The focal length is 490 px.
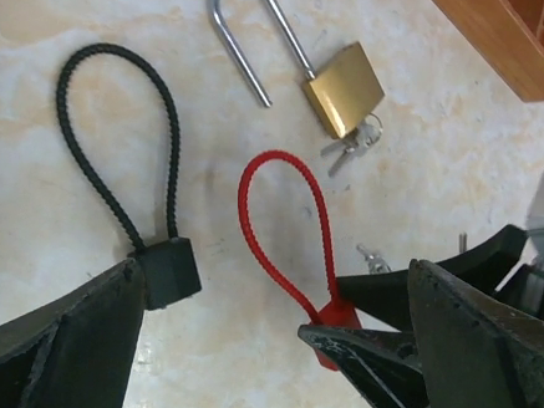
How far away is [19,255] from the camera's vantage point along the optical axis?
0.231m

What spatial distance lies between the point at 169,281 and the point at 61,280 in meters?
0.054

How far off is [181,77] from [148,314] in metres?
0.134

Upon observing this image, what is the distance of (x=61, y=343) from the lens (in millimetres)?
93

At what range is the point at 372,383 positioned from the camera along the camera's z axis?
10.37 inches

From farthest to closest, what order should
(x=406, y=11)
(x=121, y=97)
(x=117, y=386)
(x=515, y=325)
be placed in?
(x=406, y=11) > (x=121, y=97) > (x=117, y=386) > (x=515, y=325)

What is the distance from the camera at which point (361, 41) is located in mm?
359

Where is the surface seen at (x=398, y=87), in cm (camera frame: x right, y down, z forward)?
(10.0, -9.2, 38.5)

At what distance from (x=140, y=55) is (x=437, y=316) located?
8.27 inches

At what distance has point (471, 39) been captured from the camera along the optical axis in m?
0.435

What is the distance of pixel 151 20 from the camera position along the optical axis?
0.265 metres

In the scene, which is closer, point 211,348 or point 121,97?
point 121,97

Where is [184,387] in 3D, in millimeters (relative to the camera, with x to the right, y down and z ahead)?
(-52, 109, 286)

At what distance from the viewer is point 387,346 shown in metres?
0.231

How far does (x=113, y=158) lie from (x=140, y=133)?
0.79 inches

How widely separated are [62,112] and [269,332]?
18.4cm

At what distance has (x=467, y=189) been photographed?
44.7cm

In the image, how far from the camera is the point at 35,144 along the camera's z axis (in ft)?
0.766

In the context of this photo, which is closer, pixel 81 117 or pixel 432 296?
pixel 432 296

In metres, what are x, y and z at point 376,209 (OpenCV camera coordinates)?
(0.081, 0.004, 0.377)

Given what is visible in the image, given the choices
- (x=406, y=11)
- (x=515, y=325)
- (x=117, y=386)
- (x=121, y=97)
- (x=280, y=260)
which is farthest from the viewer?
(x=406, y=11)

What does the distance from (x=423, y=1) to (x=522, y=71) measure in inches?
5.09

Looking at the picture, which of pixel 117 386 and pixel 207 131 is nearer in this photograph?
pixel 117 386
